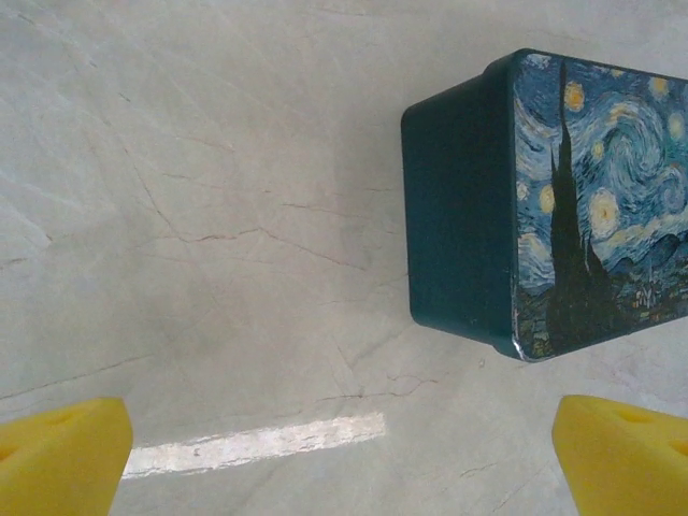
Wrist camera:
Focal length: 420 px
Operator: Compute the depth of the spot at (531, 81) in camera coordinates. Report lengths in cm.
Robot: The spot at (531, 81) sits about 16.8 cm away.
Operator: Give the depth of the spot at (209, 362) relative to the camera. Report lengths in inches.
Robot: Looks like 7.4 in.
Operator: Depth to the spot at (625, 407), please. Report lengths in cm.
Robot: 8.3 cm.
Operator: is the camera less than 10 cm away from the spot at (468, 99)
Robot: nope
